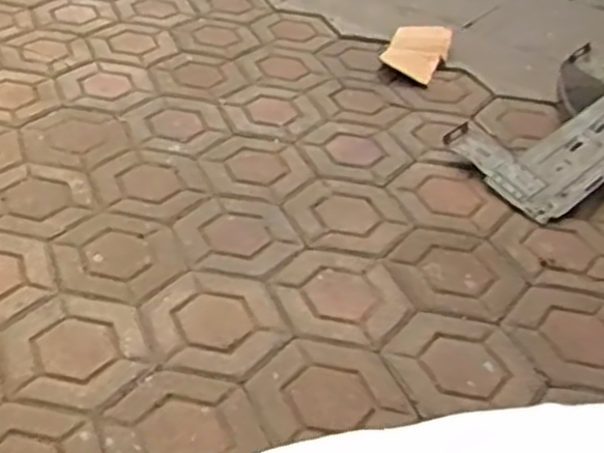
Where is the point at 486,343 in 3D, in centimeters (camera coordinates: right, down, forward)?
(25.5, 16.3, 114.2)

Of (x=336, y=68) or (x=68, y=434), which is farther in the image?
(x=336, y=68)

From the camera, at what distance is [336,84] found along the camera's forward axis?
5.645 feet

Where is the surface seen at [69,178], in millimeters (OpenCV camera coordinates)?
(-408, -84, 1333)

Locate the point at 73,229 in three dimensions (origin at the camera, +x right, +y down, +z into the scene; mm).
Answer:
(-371, 5, 1232)

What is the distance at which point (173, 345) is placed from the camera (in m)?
1.071

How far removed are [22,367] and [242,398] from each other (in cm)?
29.5

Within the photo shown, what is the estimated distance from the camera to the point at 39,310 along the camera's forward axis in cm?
108.4

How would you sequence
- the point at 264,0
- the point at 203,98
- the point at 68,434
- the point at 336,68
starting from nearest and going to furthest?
the point at 68,434 < the point at 203,98 < the point at 336,68 < the point at 264,0

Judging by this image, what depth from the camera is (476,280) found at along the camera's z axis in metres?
1.252

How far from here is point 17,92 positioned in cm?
153.5

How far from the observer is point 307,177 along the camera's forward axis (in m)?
1.419

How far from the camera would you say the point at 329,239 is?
1.285 m

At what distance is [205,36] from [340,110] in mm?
429

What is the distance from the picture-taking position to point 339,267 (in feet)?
4.068

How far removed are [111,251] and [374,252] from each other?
42.0 centimetres

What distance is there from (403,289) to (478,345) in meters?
0.145

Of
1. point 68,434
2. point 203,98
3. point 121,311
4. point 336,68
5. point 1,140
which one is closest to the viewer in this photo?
point 68,434

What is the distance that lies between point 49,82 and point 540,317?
3.432 feet

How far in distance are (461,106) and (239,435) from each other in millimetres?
956

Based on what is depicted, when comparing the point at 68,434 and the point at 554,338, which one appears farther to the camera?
the point at 554,338

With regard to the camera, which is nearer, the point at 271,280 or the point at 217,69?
the point at 271,280

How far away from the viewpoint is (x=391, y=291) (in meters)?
1.213
